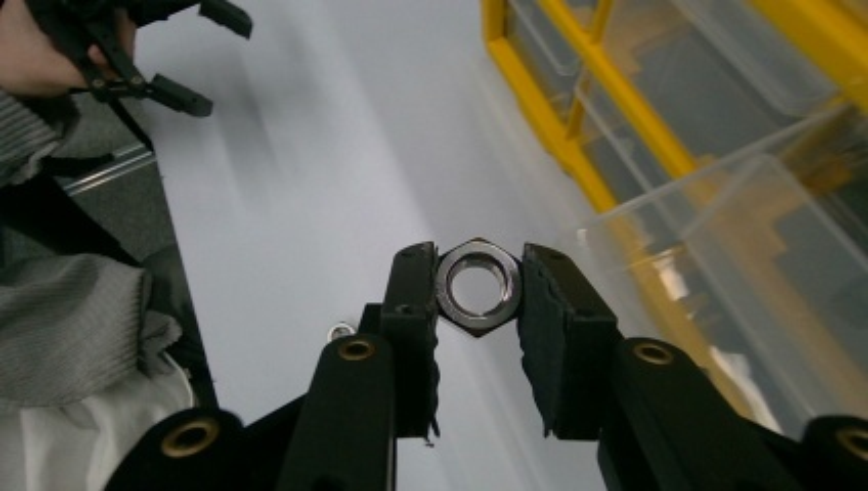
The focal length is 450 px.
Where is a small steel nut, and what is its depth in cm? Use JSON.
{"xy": [478, 252], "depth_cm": 11.3}
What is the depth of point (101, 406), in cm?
38.2
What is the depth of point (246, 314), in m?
0.354
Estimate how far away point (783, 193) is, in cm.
14.3
